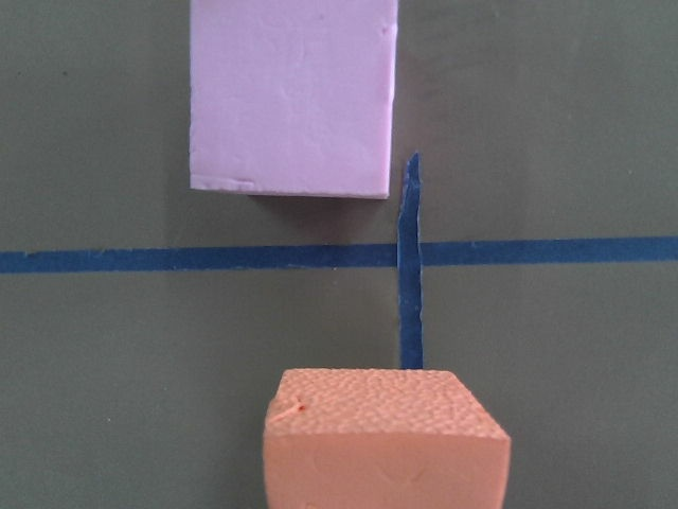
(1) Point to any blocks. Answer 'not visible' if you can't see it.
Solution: 307,127
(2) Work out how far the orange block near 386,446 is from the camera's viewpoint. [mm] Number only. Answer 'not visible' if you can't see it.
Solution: 113
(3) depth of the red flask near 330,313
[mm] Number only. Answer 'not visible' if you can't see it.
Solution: not visible
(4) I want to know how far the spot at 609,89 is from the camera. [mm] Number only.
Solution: 192
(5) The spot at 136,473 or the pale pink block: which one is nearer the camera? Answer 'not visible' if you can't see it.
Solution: pale pink block
